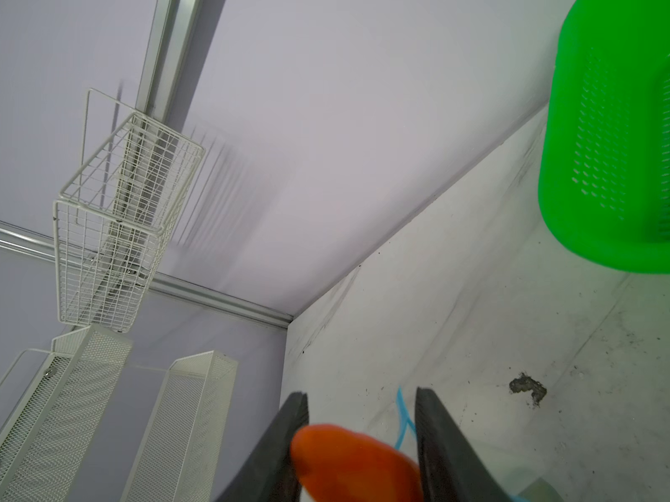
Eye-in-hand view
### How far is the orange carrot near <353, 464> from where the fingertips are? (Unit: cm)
approx. 2.2 cm

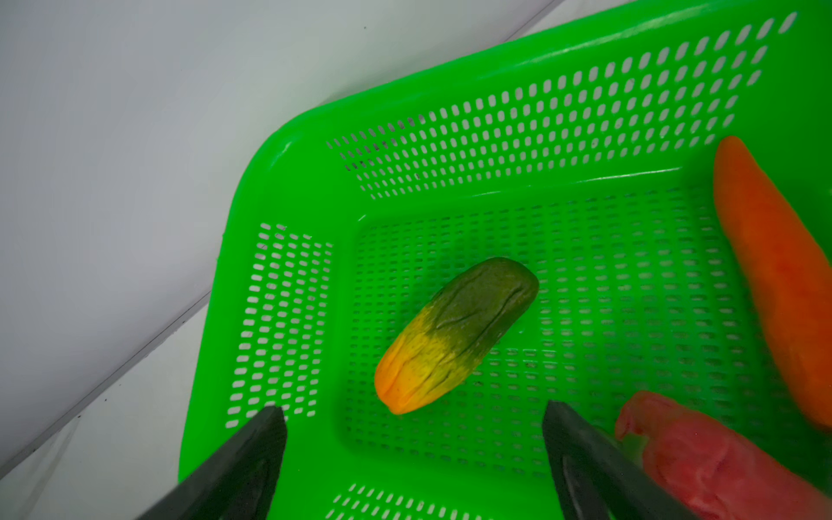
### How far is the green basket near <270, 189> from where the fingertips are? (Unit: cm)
approx. 18.1 cm

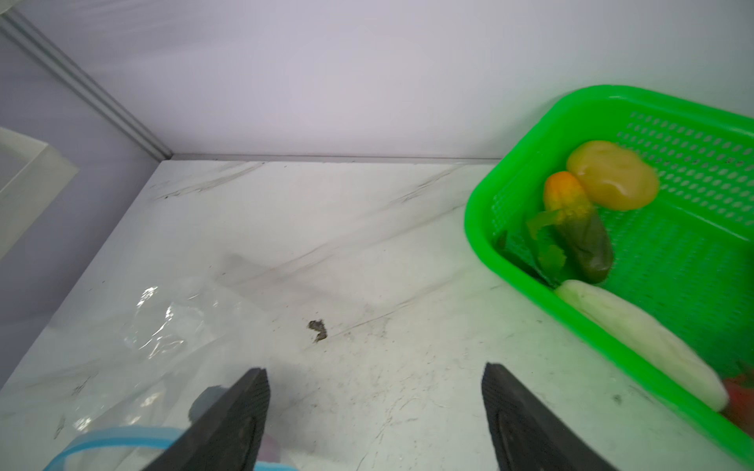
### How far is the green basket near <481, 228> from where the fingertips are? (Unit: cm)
approx. 21.8 cm

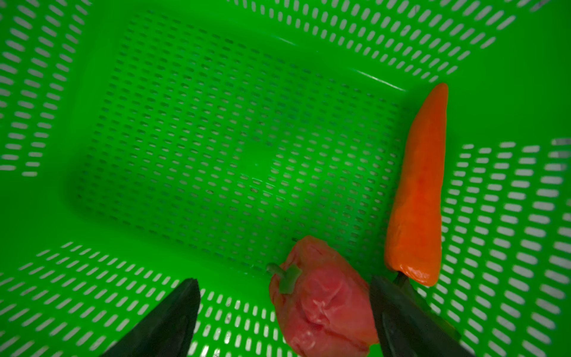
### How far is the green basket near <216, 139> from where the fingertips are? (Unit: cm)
approx. 12.4 cm

